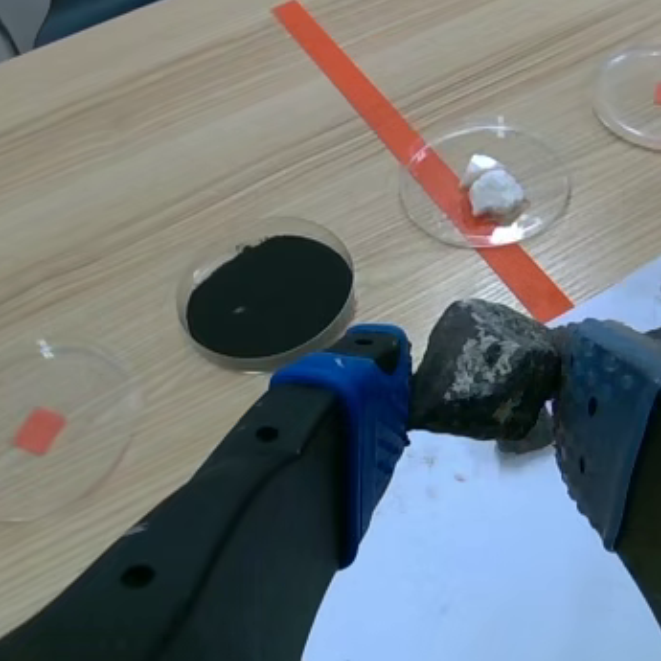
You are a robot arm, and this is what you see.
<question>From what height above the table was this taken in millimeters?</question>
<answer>293</answer>
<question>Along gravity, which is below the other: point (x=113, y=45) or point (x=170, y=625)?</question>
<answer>point (x=113, y=45)</answer>
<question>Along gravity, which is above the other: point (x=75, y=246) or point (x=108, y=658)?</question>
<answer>point (x=108, y=658)</answer>
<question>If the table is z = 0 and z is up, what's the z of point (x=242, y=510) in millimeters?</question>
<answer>213</answer>
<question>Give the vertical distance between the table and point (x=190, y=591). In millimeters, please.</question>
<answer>220</answer>
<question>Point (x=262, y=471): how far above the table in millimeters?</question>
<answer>208</answer>
